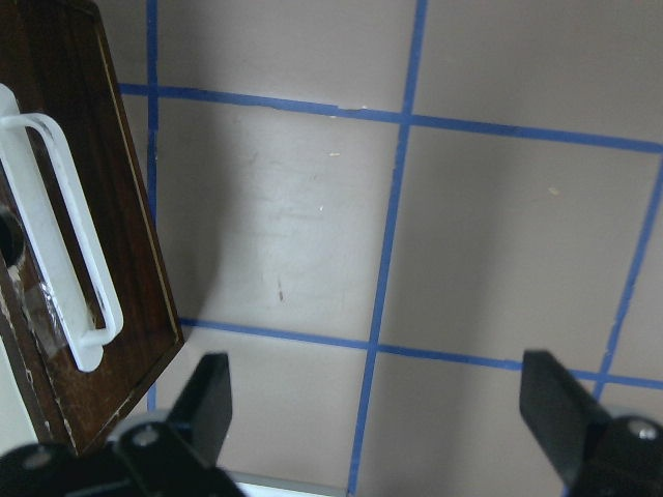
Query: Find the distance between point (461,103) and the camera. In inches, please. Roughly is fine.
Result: Looks like 17 in.
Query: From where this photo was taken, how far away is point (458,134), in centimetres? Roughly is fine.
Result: Close to 44 cm.
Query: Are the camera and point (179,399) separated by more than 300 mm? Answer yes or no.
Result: no
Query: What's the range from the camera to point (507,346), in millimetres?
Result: It's roughly 496 mm from the lens.
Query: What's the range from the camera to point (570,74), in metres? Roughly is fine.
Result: Roughly 0.42 m from the viewpoint.
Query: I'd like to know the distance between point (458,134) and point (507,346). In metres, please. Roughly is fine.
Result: Looks like 0.22 m.
